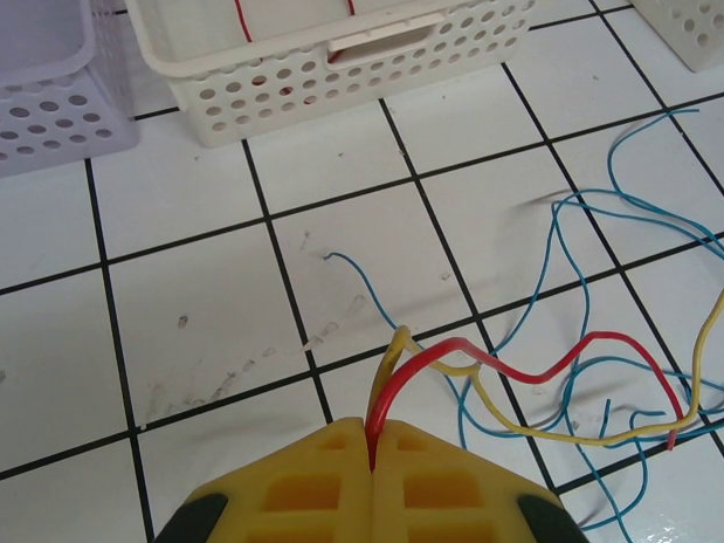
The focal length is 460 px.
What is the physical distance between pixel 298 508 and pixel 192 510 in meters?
0.017

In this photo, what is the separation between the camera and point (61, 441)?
236mm

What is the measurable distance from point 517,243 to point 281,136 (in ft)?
0.557

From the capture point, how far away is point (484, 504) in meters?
0.062

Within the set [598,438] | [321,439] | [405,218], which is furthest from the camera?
[405,218]

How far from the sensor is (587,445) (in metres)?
0.249

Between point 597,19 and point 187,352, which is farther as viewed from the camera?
point 597,19

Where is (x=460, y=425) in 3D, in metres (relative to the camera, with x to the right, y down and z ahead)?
(0.053, 0.083, 0.249)

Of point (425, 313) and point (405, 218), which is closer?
point (425, 313)

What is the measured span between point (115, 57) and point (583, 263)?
32.6 cm

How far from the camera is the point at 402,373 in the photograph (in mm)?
89

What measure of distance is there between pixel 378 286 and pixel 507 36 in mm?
195

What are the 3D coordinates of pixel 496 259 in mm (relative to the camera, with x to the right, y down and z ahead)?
(83, -8, 287)

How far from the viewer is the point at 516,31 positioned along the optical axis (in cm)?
31.3

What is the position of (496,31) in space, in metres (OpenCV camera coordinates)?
(0.089, -0.159, 0.305)

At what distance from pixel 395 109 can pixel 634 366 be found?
0.223m

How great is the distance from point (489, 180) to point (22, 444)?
0.308m

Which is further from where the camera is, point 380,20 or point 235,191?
point 235,191

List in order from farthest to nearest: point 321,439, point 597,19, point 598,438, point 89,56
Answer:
point 597,19 > point 598,438 > point 89,56 > point 321,439

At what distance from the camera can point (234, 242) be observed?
0.923 ft

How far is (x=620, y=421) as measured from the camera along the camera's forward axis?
254 millimetres

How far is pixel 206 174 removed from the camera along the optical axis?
0.297m

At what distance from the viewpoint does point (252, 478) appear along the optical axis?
0.069 metres
